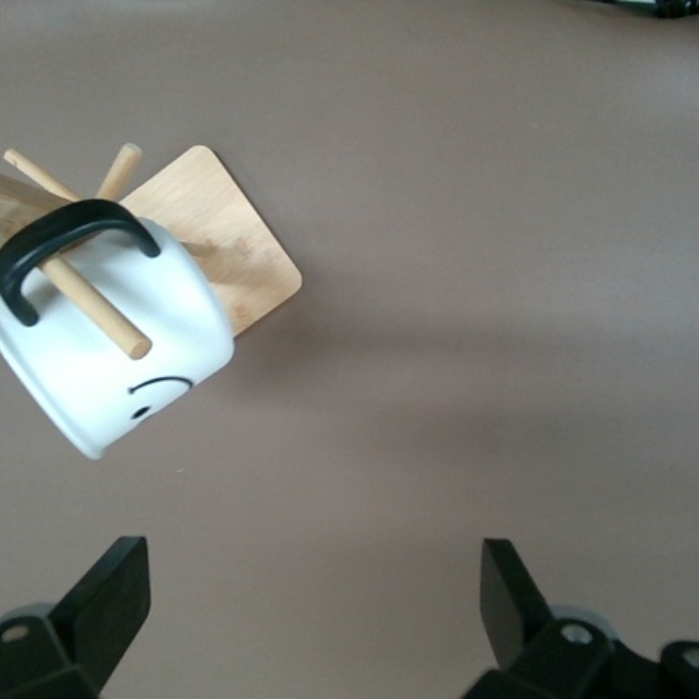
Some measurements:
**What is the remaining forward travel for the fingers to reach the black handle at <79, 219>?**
~5.9 cm

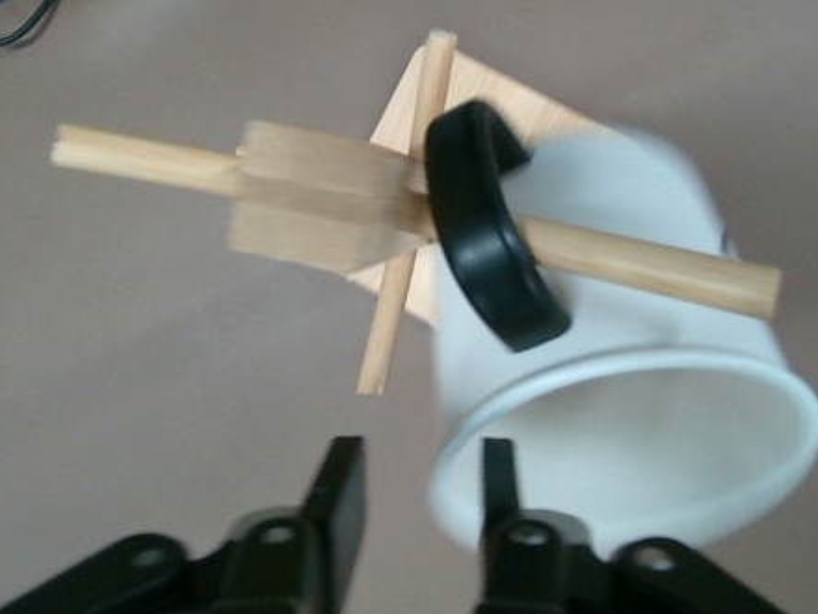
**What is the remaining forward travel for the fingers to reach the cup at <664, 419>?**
~4.6 cm

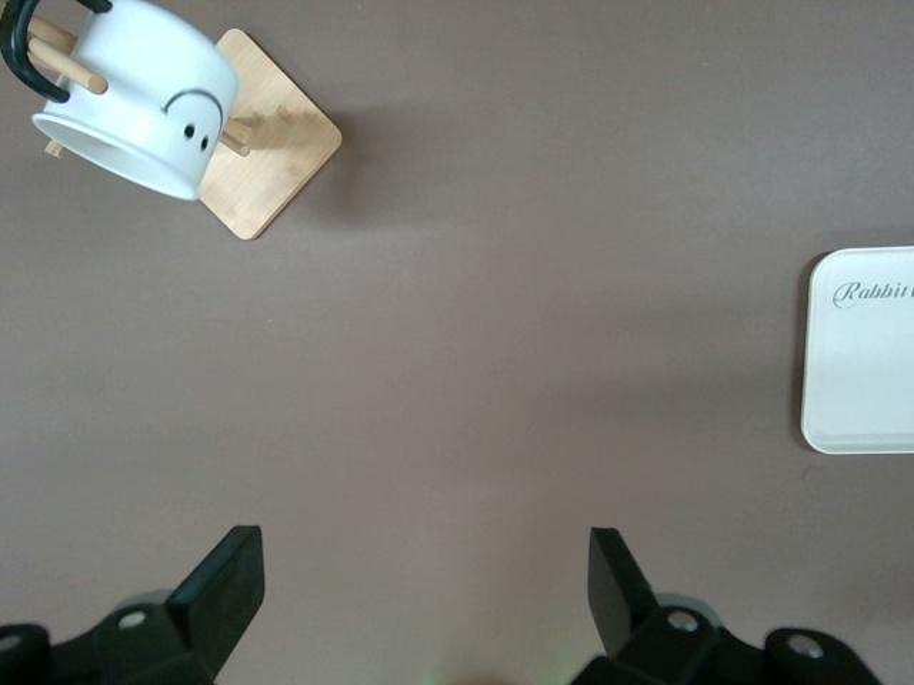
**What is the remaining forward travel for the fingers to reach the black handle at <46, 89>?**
~14.5 cm

